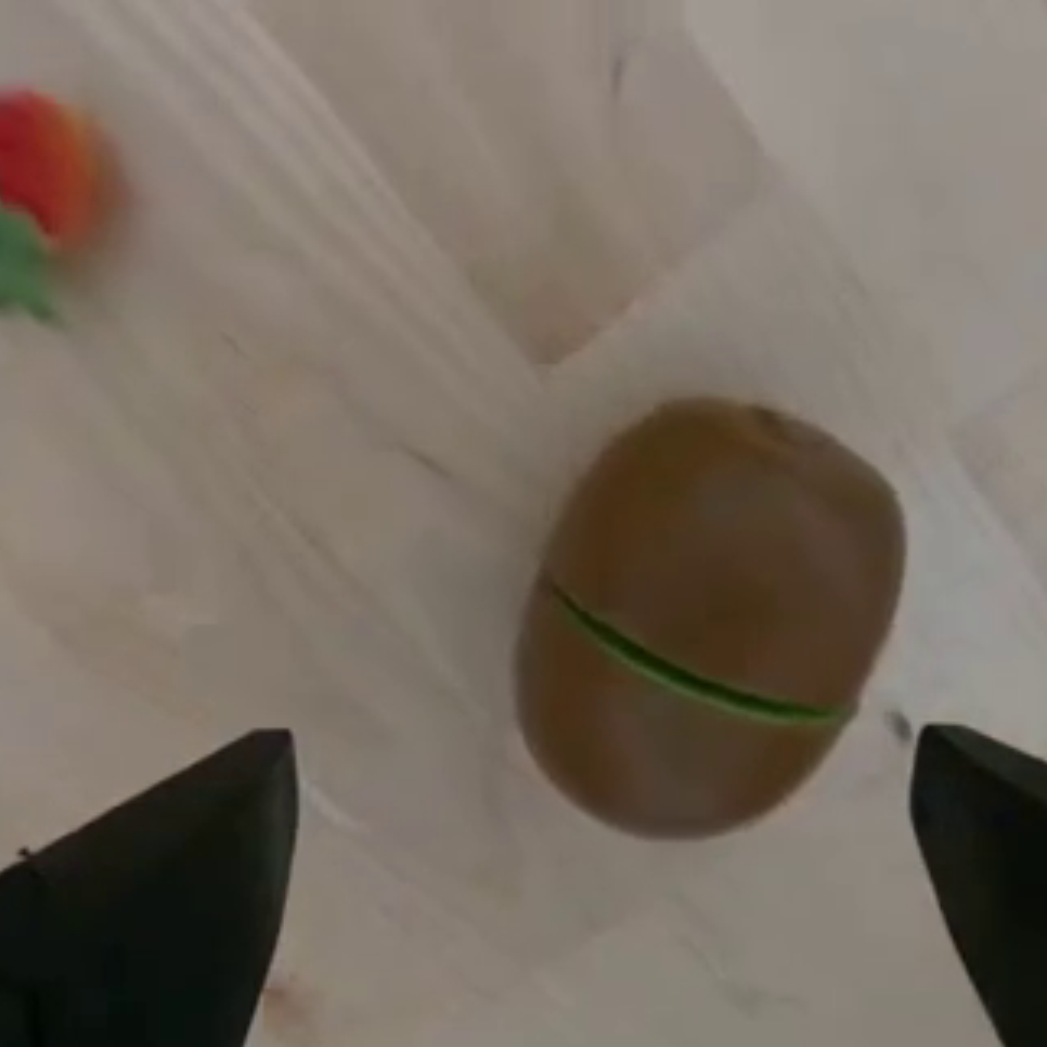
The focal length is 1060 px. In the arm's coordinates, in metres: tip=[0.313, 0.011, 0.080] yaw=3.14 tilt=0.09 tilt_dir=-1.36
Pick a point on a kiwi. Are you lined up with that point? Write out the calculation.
Kiwi: pixel (710, 612)
Spot straight below the gripper: (585, 622)
Error right in the image ≈ 0.018 m
Error up in the image ≈ 0.003 m
Image right, in the arm's axes = (cos(yaw), sin(yaw)) = (cos(3.14), sin(3.14)) = (-1.000, 0.002)
Image up, in the arm's axes = (-sin(yaw), cos(yaw)) = (-0.002, -1.000)
Move = error right × image right + error up × image up = 0.018 × (-1.000, 0.002) + 0.003 × (-0.002, -1.000) = (-0.018, -0.003) m
Target = tip + move = (0.313, 0.011) + (-0.018, -0.003) = (0.295, 0.008) m
Distance to move = √((-0.018)² + (-0.003)²) = 0.018 m
Lined up (within 0.02 m)? 0.018 < 0.02, so yes
